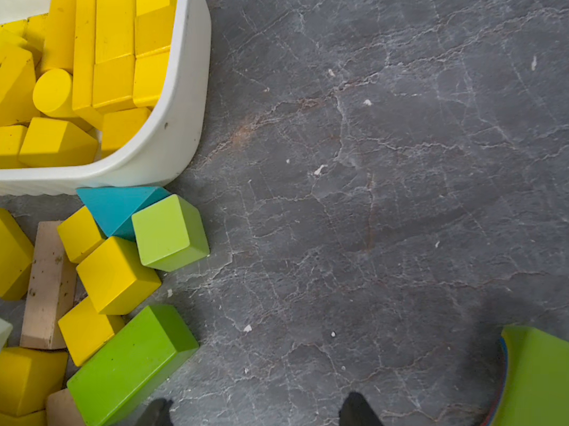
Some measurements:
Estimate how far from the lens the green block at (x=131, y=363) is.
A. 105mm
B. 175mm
B.

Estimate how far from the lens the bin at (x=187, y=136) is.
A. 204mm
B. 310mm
A.

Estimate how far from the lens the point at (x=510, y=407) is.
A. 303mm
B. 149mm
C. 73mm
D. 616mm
B.

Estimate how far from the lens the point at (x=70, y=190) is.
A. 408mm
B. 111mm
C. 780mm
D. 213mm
D.

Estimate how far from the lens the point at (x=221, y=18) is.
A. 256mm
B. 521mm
A.

